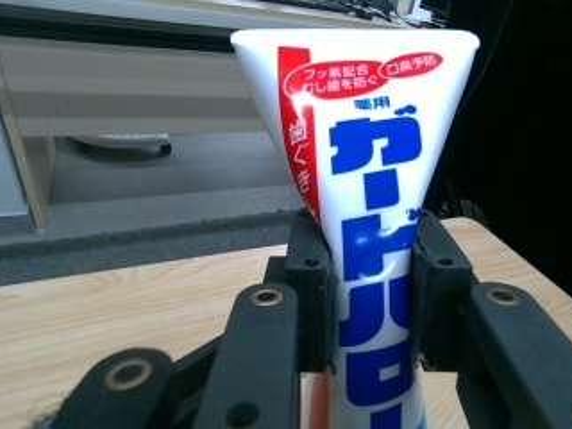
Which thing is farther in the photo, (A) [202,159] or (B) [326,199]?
(A) [202,159]

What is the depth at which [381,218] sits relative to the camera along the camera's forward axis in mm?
84

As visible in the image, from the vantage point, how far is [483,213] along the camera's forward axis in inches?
46.68

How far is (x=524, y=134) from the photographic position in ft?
3.310

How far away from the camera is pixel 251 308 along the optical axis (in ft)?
0.226

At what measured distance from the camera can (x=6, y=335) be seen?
1.112ft

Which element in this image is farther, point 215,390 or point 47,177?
point 47,177

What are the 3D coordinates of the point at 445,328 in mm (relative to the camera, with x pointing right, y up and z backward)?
(33, -24, -78)

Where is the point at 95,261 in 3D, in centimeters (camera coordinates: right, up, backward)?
(-59.9, -15.0, -128.3)

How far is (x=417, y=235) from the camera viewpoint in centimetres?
8.8

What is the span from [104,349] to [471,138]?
118.9cm

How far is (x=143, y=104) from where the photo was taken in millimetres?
1291

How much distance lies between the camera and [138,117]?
1.307m

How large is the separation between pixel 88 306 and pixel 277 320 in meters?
0.361

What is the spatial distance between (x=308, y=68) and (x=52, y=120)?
4.524 feet

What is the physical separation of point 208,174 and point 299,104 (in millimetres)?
1781

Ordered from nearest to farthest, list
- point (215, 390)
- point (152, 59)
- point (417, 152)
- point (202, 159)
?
point (215, 390)
point (417, 152)
point (152, 59)
point (202, 159)

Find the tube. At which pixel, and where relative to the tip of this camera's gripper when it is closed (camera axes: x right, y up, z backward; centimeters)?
(361,206), offset (-0.3, 0.4, 2.6)
